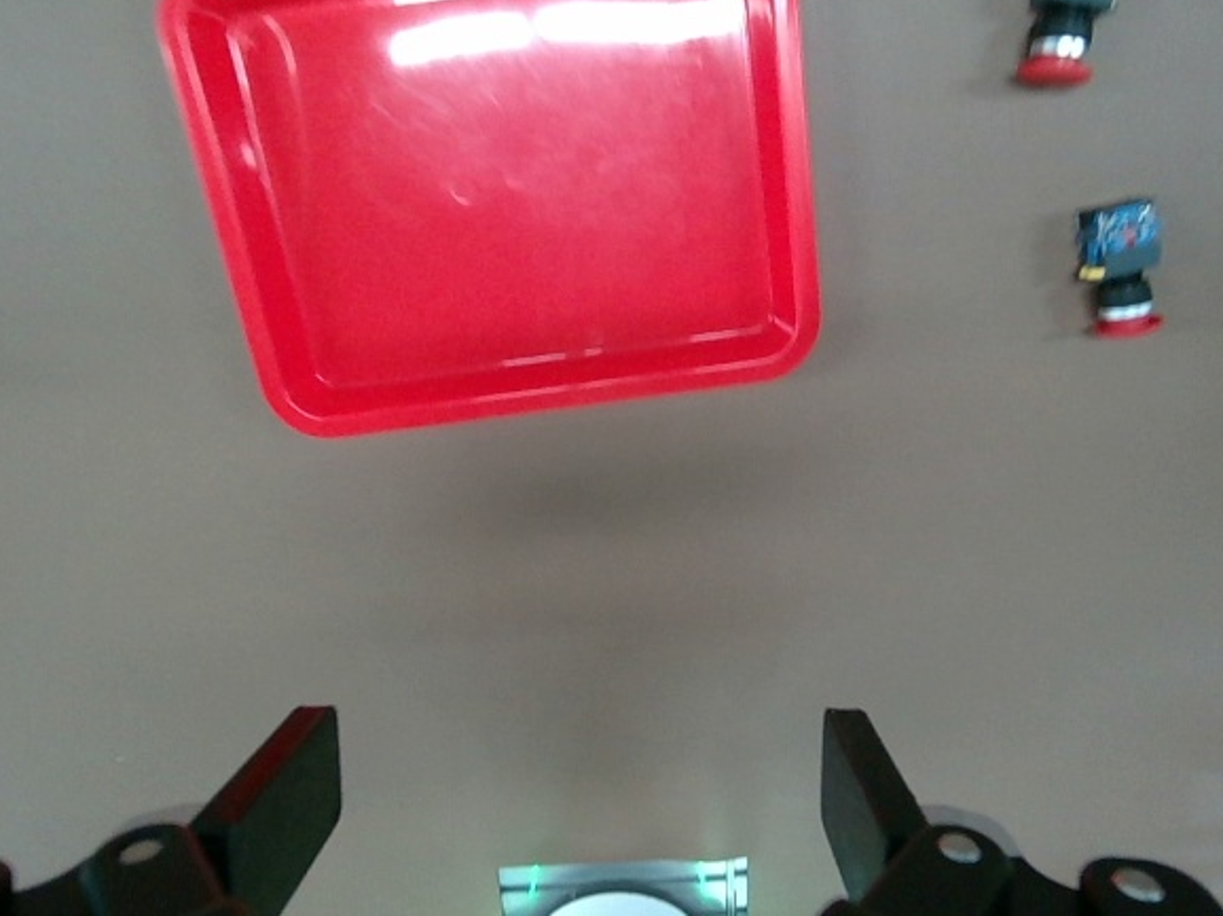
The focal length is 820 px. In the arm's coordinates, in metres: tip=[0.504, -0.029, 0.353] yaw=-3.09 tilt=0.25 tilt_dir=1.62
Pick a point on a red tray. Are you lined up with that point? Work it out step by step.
Red tray: pixel (498, 142)
Spot straight below the gripper: (615, 325)
Offset right in the picture ≈ -0.064 m
Offset up in the picture ≈ 0.107 m
Picture right, in the arm's axes = (cos(yaw), sin(yaw)) = (cos(-3.09), sin(-3.09)) = (-0.999, -0.052)
Picture up, in the arm's axes = (-sin(yaw), cos(yaw)) = (0.052, -0.999)
Move = offset right * picture right + offset up * picture up = -0.064 * (-0.999, -0.052) + 0.107 * (0.052, -0.999) = (0.070, -0.104) m
Target = tip + move = (0.504, -0.029) + (0.070, -0.104) = (0.574, -0.133) m
Distance to move = sqrt(0.070^2 + (-0.104)^2) = 0.125 m
Lined up (within 0.02 m)? 0.125 >= 0.02, so no
